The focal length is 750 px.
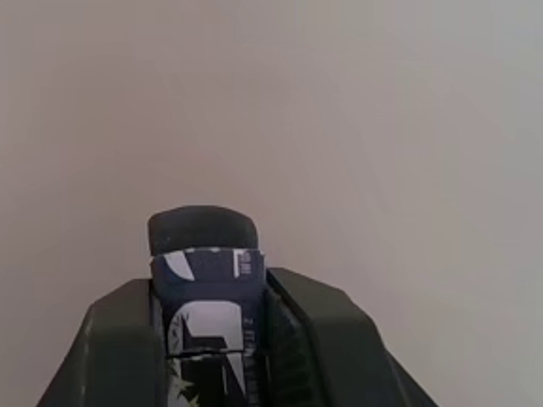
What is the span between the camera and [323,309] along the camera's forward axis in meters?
0.080

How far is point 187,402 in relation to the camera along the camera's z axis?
0.277 feet

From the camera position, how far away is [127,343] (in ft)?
0.233

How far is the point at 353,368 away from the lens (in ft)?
0.235

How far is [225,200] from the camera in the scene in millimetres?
98

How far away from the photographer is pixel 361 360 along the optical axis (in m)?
0.073

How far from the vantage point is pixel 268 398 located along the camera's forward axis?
0.277ft

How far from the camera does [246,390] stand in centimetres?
8.5

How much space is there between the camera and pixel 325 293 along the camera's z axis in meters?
0.087
